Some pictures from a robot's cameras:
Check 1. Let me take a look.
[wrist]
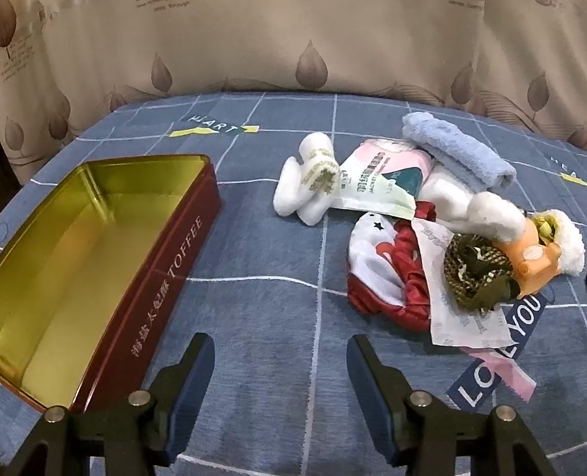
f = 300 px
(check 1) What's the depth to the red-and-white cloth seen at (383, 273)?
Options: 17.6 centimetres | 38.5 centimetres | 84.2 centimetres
17.6 centimetres
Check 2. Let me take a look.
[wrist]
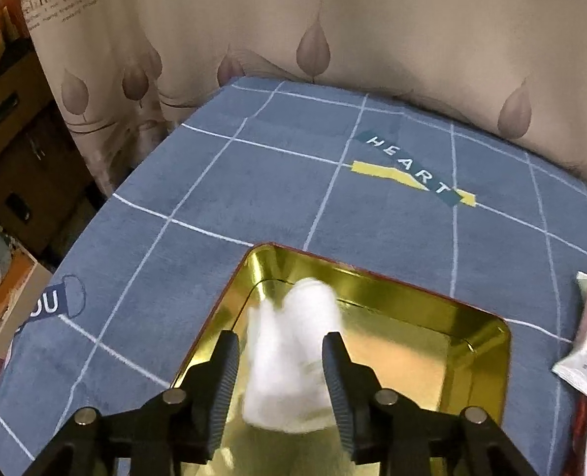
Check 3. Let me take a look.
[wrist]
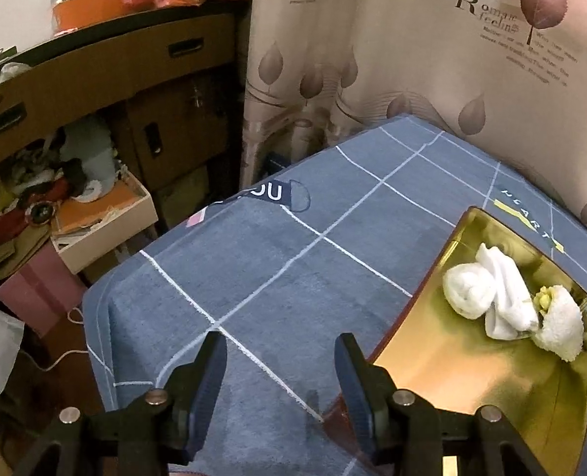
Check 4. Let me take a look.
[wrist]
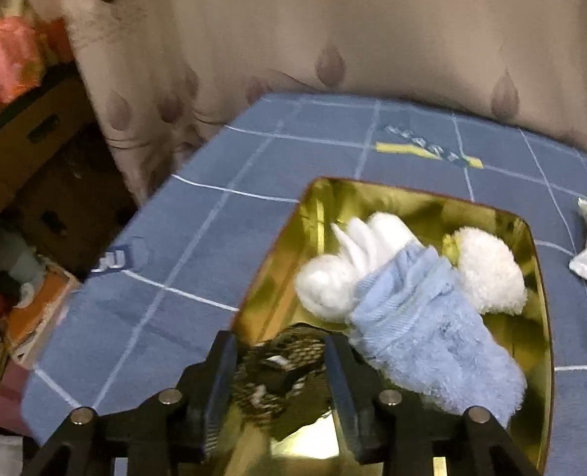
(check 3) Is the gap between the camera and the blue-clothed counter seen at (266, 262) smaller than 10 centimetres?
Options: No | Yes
No
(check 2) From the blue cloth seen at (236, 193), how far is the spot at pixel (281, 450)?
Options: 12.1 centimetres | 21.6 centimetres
21.6 centimetres
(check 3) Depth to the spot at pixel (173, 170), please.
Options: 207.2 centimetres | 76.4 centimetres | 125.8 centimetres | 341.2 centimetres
76.4 centimetres
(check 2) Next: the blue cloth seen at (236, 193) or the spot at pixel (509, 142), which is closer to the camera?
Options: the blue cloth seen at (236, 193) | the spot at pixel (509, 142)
the blue cloth seen at (236, 193)
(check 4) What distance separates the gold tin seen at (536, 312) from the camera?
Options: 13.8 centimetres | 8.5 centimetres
13.8 centimetres
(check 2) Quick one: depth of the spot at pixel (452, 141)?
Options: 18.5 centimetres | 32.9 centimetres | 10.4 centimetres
32.9 centimetres
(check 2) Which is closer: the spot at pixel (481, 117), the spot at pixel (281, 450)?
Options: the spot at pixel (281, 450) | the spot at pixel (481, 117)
the spot at pixel (281, 450)
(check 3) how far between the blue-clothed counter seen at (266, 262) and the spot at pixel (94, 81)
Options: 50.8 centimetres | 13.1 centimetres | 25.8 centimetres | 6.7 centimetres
50.8 centimetres
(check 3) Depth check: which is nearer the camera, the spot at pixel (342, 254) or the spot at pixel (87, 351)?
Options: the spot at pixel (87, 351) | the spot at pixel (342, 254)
the spot at pixel (342, 254)
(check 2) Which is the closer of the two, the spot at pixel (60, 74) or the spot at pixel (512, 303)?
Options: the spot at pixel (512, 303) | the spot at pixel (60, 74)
the spot at pixel (512, 303)
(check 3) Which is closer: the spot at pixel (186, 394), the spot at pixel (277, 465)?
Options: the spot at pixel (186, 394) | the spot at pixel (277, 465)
the spot at pixel (186, 394)
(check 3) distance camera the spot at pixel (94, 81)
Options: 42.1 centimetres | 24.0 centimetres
42.1 centimetres
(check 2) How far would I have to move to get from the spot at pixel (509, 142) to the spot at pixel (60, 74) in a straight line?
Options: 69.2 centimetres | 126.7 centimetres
69.2 centimetres
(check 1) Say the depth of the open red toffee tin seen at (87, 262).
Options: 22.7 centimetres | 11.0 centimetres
22.7 centimetres
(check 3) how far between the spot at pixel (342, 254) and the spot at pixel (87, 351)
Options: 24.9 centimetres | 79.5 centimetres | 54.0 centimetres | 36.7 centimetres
79.5 centimetres
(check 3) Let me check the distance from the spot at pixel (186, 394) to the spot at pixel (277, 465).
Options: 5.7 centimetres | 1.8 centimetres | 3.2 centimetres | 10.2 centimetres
10.2 centimetres
